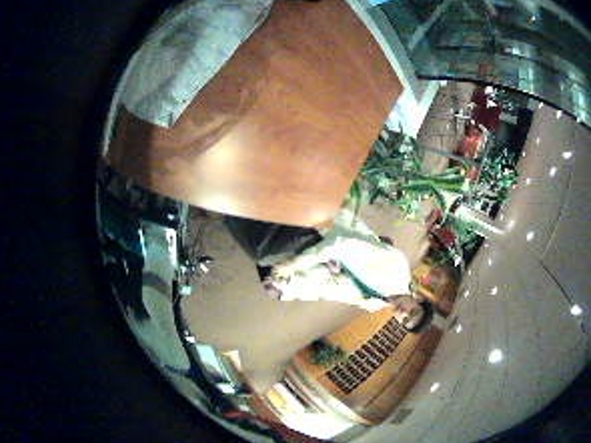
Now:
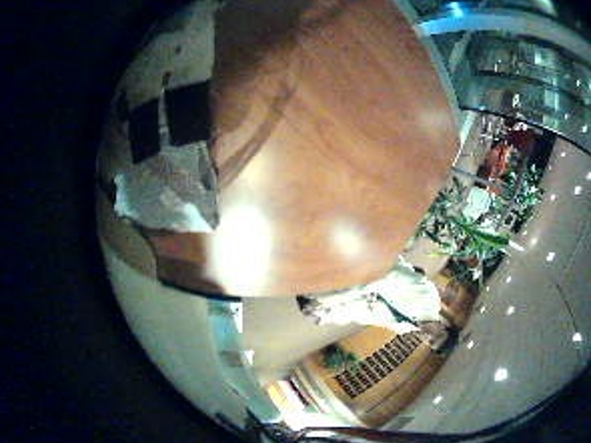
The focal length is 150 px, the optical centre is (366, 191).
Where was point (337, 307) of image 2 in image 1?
[297, 277]
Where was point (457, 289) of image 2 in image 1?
[440, 276]
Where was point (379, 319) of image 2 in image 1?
[347, 295]
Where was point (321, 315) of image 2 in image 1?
[282, 287]
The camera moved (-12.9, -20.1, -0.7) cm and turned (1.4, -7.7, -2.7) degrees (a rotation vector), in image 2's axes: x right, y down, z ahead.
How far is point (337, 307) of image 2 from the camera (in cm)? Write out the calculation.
Same point in image 1: (297, 277)
Lens distortion: too large to triangulate
Estimated depth ≈ 71.9 cm
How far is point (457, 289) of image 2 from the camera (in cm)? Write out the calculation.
Same point in image 1: (440, 276)
Lens distortion: too large to triangulate
Estimated depth ≈ 511.7 cm
